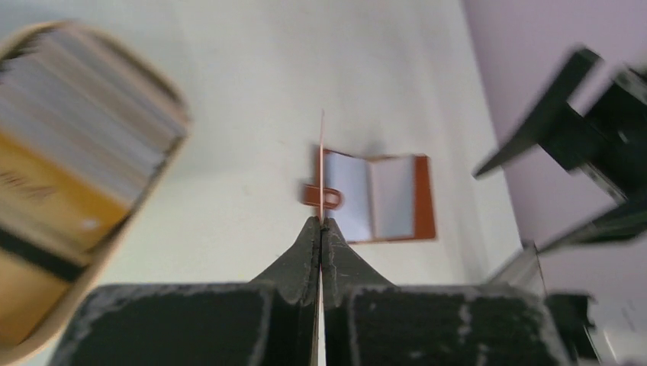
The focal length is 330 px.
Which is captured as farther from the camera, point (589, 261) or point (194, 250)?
point (589, 261)

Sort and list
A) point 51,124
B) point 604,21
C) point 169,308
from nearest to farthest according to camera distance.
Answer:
point 169,308
point 51,124
point 604,21

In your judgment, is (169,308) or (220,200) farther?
(220,200)

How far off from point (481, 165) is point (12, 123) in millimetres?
324

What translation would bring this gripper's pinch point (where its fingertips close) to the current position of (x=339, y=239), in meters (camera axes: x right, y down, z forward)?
(0.007, 0.001, -0.036)

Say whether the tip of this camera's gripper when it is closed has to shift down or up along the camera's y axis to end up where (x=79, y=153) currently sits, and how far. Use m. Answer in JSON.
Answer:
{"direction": "up", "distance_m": 0.034}

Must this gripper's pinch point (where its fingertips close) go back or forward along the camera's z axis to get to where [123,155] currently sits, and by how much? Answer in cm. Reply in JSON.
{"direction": "forward", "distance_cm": 3.8}

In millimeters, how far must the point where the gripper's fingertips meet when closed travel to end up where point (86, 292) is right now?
146

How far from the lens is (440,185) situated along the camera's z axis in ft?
1.731

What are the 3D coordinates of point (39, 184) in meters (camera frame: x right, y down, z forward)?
(-0.150, 0.000, 0.171)

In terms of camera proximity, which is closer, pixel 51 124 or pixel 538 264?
pixel 51 124

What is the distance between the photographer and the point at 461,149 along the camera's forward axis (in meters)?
0.603

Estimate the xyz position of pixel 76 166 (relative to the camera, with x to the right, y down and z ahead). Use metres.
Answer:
(-0.132, -0.009, 0.172)

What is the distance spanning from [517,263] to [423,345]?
30.45 inches

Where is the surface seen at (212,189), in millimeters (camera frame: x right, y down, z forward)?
(-95, 4, 277)

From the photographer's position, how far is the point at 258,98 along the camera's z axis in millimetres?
323

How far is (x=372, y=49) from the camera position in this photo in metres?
0.468

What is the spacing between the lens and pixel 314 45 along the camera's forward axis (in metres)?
0.389

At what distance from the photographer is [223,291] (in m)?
0.033

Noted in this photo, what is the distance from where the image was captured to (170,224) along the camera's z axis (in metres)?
0.251

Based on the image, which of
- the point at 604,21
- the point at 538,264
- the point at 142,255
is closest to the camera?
the point at 142,255

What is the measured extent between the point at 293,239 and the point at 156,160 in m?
0.156

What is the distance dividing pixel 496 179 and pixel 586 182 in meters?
0.183

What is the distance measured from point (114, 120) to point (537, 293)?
0.852 metres

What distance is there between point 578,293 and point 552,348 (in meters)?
0.578

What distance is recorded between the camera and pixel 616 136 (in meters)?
0.256

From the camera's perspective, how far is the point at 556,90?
10.20 inches
